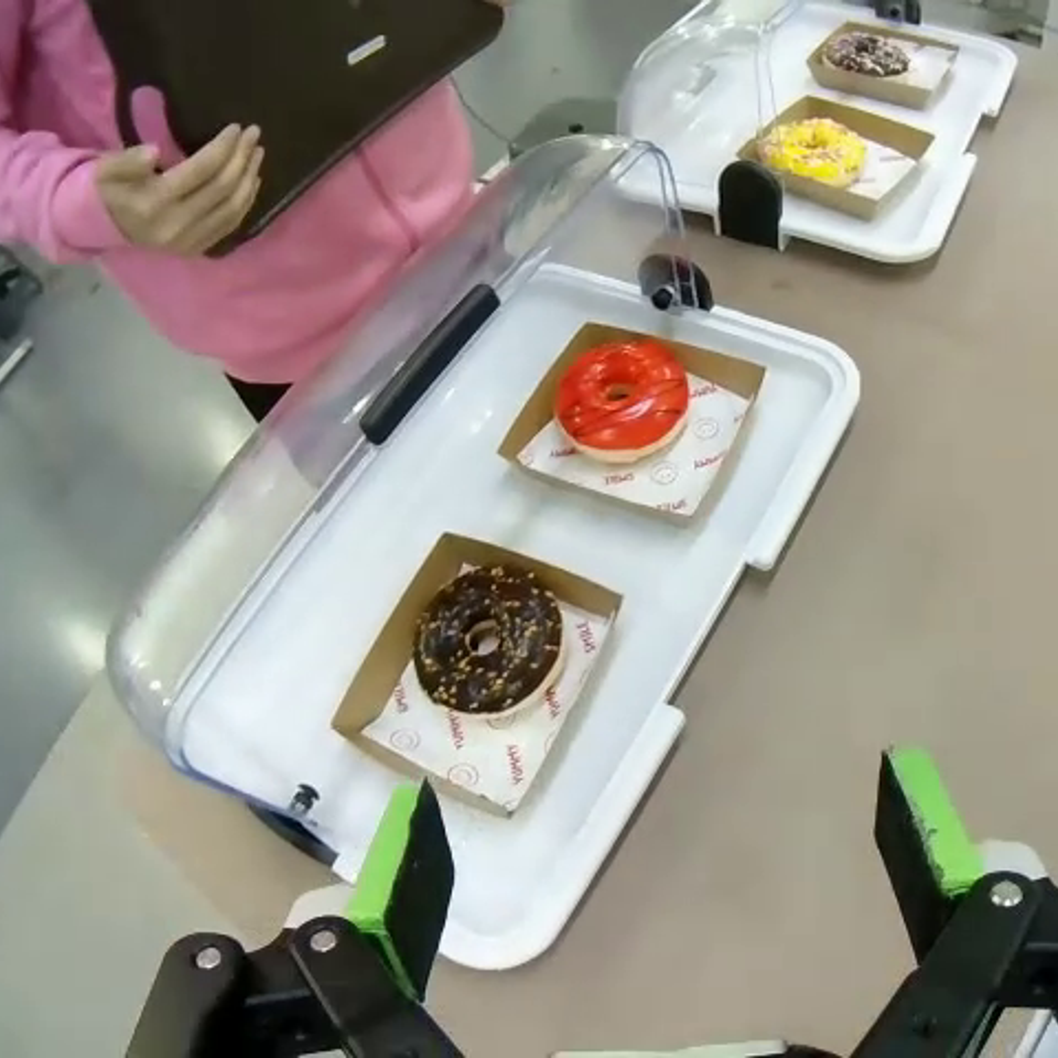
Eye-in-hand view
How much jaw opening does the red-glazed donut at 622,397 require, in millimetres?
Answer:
88 millimetres
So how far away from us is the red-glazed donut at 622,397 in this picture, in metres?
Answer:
0.527 metres
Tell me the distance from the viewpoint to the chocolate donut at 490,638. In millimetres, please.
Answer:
463 millimetres
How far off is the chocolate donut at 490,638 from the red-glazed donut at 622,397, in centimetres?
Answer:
18.3 centimetres
